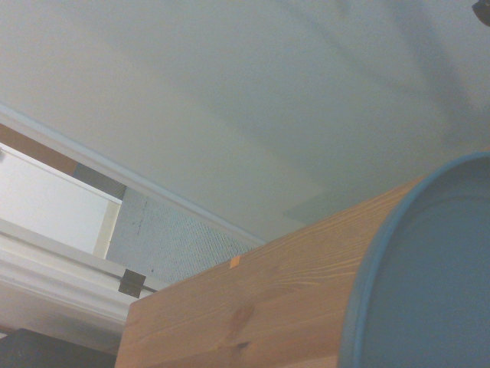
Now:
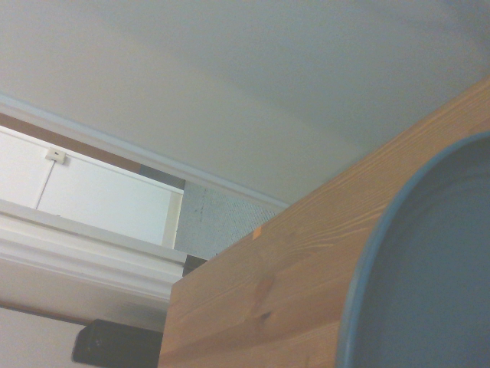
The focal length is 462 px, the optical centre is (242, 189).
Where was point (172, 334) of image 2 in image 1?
[129, 355]
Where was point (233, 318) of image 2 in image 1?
[204, 344]
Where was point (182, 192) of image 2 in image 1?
[120, 202]
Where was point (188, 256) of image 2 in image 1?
[127, 270]
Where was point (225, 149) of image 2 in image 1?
[195, 172]
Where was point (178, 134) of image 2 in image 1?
[150, 152]
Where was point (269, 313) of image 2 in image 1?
[247, 343]
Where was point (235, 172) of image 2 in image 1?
[200, 195]
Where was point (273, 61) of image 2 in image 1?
[259, 98]
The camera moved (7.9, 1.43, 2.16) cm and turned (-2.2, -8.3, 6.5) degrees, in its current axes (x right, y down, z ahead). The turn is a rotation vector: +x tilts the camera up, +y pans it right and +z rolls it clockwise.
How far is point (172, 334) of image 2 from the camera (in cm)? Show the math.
Match in image 1: (129, 355)
Lens distortion: small
With the camera's turn undone = (129, 355) rotated by (2.2, 8.3, -6.5) degrees = (217, 340)
Parallax in x = 217 - 172 = 45 px
Pixels from centre = 217 - 242 = -25 px
Depth = (focal length * move right - pixels from centre * move ahead) / parallax = (462 * 7.9 - (-25) * 2.16) / 45 = (3649.8 - (-54)) / 45 = 3703.8 / 45 = 82.3 cm
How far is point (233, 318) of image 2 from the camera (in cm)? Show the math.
Match in image 1: (204, 344)
Lens distortion: small
With the camera's turn undone = (204, 344) rotated by (2.2, 8.3, -6.5) degrees = (288, 324)
Parallax in x = 288 - 233 = 55 px
Pixels from centre = 288 - 242 = 46 px
Depth = (focal length * move right - pixels from centre * move ahead) / parallax = (462 * 7.9 - 46 * 2.16) / 55 = (3649.8 - 99.36) / 55 = 3550.44 / 55 = 64.6 cm
